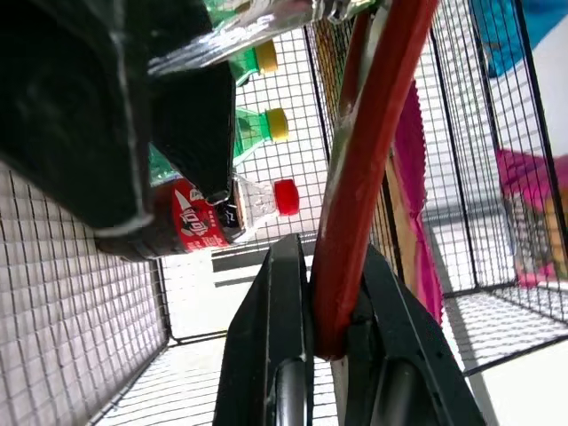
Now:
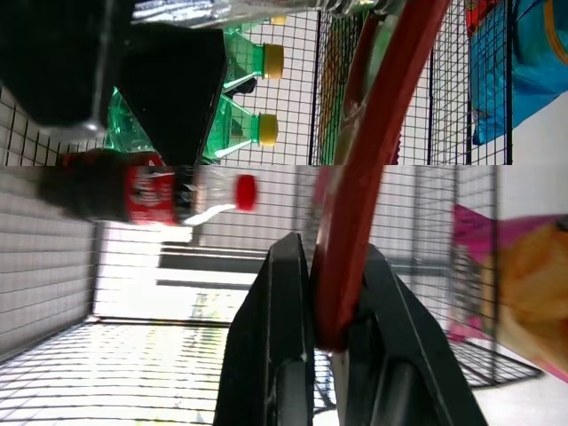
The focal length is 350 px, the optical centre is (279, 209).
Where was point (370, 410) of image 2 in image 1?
on the gripper
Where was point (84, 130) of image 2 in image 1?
moved
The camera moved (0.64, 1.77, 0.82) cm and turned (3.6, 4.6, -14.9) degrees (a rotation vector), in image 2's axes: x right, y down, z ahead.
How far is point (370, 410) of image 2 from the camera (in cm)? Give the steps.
Same point in image 1: it moves with the camera, so can't triangulate
Depth by eye ≈ 6.1 cm
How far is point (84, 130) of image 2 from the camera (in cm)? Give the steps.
Same point in image 1: it moved, so can't triangulate
Depth by eye ≈ 5.5 cm
